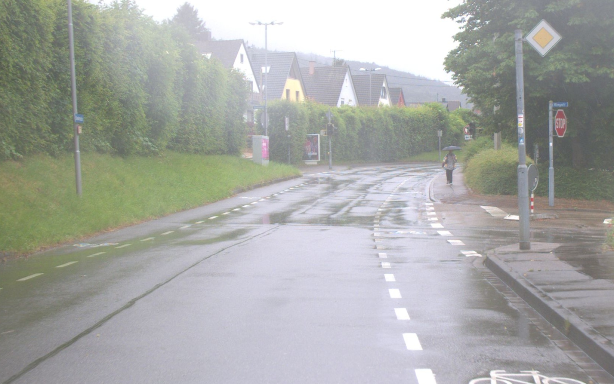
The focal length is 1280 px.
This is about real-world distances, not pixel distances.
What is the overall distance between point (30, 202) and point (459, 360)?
59.4 ft

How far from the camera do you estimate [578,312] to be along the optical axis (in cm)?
1148

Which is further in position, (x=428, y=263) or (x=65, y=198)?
(x=65, y=198)

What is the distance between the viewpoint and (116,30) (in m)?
39.4

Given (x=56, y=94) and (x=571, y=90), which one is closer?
(x=56, y=94)

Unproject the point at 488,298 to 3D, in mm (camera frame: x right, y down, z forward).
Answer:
(1988, 1156, 14016)

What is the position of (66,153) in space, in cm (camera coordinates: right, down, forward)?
(-642, -102, 3421)

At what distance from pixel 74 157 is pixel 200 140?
21.5 metres

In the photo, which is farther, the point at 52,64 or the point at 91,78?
the point at 91,78

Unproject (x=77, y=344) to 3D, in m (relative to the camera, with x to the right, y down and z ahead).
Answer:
(-1.85, 1.22, 10.36)

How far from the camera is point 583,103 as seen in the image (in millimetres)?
43251

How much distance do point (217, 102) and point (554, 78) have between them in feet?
64.7

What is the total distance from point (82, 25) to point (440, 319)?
20.0 metres

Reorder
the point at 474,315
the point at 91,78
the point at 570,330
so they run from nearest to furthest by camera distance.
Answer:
1. the point at 570,330
2. the point at 474,315
3. the point at 91,78

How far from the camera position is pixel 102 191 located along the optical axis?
103 feet

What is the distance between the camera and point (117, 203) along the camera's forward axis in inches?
1201

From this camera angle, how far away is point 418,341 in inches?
416

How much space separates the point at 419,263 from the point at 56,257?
29.7ft

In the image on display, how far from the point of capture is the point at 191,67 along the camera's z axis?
53578 millimetres

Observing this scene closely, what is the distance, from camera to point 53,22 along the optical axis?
32.1 metres

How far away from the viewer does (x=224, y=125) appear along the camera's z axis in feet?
202

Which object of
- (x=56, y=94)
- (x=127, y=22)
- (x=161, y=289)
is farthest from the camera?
(x=127, y=22)

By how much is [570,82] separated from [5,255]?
99.8 feet
